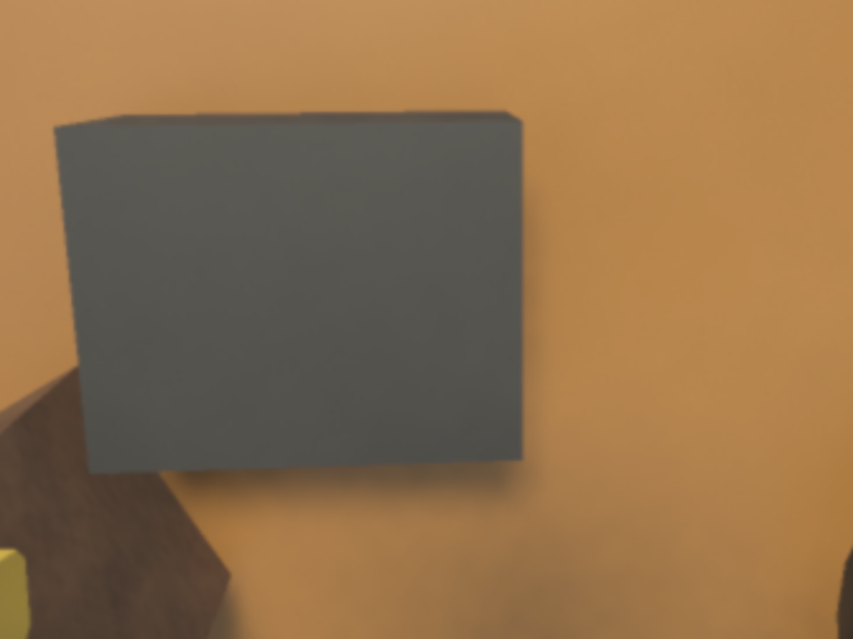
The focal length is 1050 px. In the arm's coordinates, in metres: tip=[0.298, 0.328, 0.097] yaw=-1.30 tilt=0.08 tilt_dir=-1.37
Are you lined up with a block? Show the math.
Block: pixel (296, 288)
Going straight down, the gripper lands at: (469, 405)
Error right in the image ≈ -0.026 m
Error up in the image ≈ 0.028 m
Image right, in the arm's axes = (cos(yaw), sin(yaw)) = (cos(-1.30), sin(-1.30)) = (0.267, -0.964)
Image up, in the arm's axes = (-sin(yaw), cos(yaw)) = (0.964, 0.267)
Move = error right * image right + error up * image up = -0.026 * (0.267, -0.964) + 0.028 * (0.964, 0.267) = (0.020, 0.033) m
New position = tip + move = (0.298, 0.328) + (0.020, 0.033) = (0.318, 0.361) m
Distance to move = sqrt(0.020^2 + 0.033^2) = 0.039 m
Lined up (within 0.02 m)? 0.039 >= 0.02, so no
